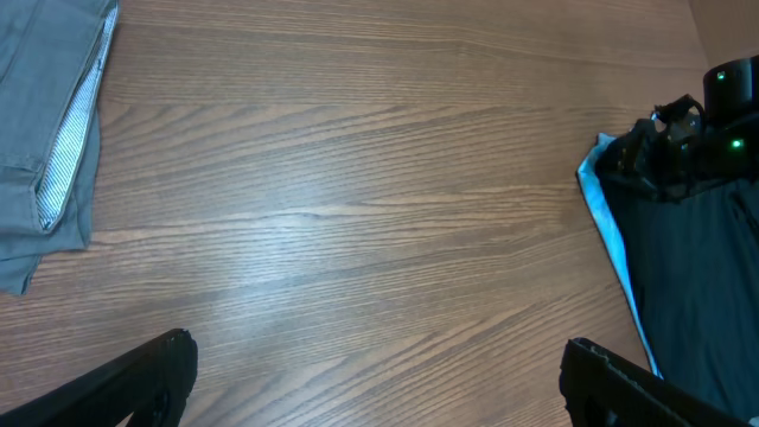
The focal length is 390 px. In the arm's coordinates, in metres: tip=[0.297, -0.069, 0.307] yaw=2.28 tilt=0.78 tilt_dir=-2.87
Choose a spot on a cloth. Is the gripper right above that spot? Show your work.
Cloth: pixel (56, 31)
Spot straight below the gripper: (254, 315)
Gap right in the picture ≈ -0.177 m
Gap up in the picture ≈ 0.222 m
Picture right, in the arm's axes = (cos(yaw), sin(yaw)) = (cos(2.28), sin(2.28)) = (-0.651, 0.759)
Picture up, in the arm's axes = (-sin(yaw), cos(yaw)) = (-0.759, -0.651)
Move = gap right · picture right + gap up · picture up = -0.177 · (-0.651, 0.759) + 0.222 · (-0.759, -0.651) = (-0.053, -0.279) m
Target = tip + move = (0.297, -0.069) + (-0.053, -0.279) = (0.244, -0.348) m
Length of the move = √((-0.053)² + (-0.279)²) = 0.284 m
Lined up (within 0.02 m)? 0.284 ≥ 0.02, so no
